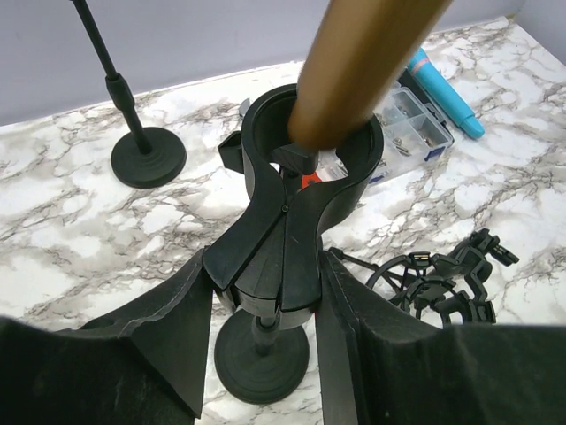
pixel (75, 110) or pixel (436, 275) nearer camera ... Pixel (436, 275).
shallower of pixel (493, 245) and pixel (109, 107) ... Pixel (493, 245).
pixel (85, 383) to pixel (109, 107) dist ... 62.8 cm.
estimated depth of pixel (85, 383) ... 5.2 cm.
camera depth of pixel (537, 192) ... 54.2 cm.
